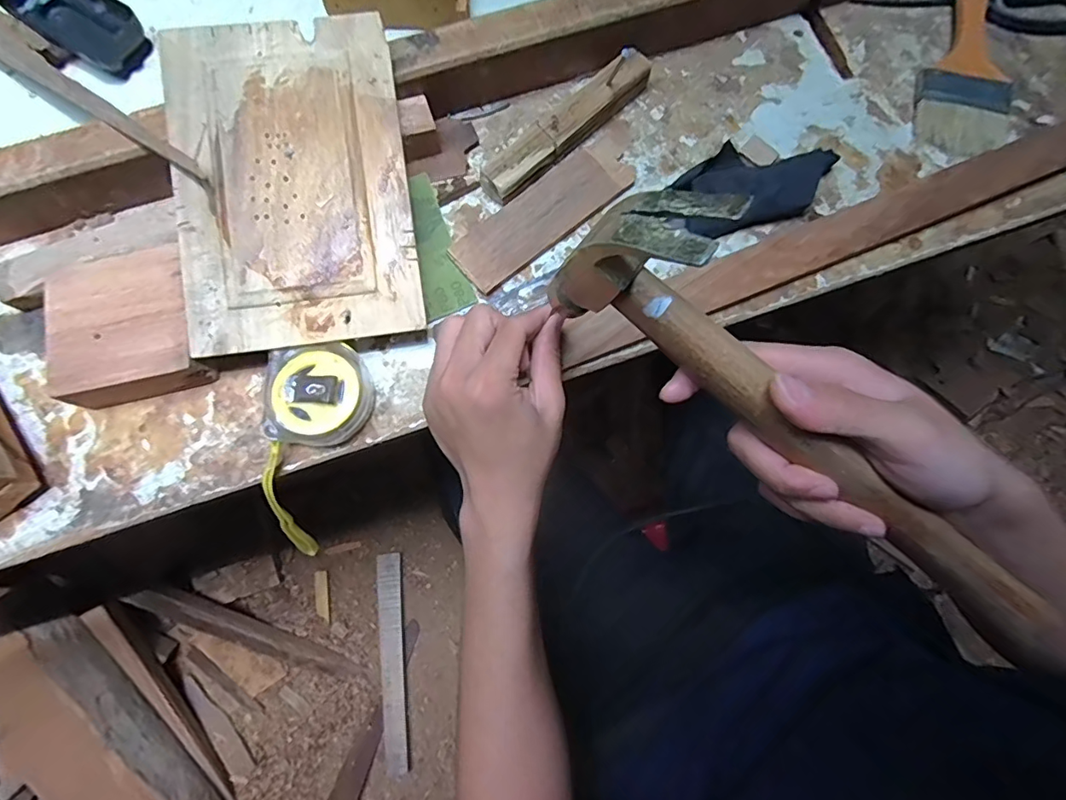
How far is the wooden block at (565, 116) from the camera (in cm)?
39.5
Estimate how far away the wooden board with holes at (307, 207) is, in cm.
34.4
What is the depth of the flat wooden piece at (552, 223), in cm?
38.8
